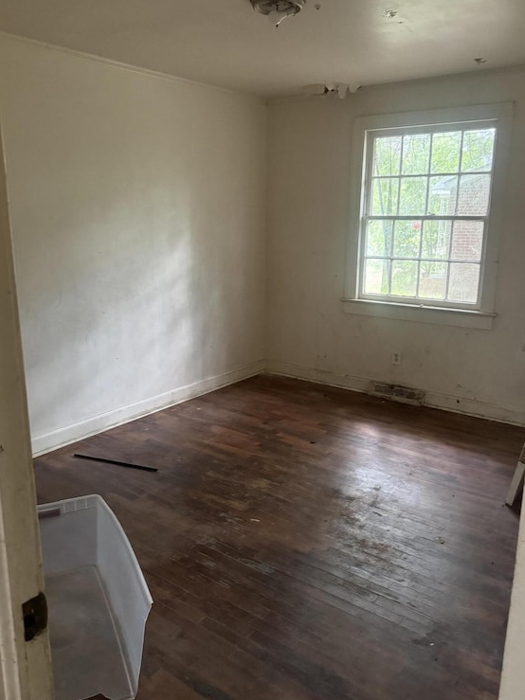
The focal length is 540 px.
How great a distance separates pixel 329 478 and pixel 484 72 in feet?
9.94

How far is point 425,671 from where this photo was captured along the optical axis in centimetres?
189

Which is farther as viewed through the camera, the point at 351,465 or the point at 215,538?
the point at 351,465

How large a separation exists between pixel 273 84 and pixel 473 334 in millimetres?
2528

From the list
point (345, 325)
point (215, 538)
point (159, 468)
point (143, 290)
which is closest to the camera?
point (215, 538)

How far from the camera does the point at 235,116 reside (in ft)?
15.2

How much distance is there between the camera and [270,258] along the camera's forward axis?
17.2 ft

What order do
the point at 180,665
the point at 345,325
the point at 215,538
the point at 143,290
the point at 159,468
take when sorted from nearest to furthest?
the point at 180,665 < the point at 215,538 < the point at 159,468 < the point at 143,290 < the point at 345,325

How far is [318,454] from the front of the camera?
3586 millimetres

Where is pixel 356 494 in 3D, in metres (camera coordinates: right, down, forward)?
(0.53, 0.82, 3.08)

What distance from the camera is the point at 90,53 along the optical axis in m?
3.37

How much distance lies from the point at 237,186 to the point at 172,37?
5.90 feet

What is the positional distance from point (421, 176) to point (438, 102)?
0.54m

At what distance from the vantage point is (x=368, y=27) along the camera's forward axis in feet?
9.36

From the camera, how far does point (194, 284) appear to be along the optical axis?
4.53 m

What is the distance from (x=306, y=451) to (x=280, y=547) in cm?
110

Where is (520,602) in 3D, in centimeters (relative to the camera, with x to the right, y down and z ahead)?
(38, 37, 80)

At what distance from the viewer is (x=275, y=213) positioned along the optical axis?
511 centimetres

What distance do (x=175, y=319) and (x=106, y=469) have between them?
1499 millimetres

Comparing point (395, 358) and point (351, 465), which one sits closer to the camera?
point (351, 465)

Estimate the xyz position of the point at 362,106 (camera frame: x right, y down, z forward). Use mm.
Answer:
(819, -1997, 4416)

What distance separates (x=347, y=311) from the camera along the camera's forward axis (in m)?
4.82

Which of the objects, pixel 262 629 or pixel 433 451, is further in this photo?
pixel 433 451
